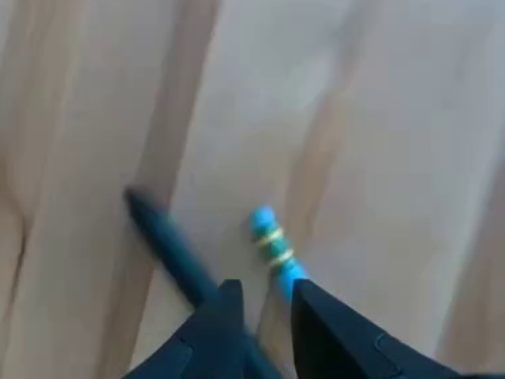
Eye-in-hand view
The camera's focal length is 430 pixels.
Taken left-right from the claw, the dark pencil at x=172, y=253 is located 27mm left.
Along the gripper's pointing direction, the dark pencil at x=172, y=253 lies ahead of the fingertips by 29mm.
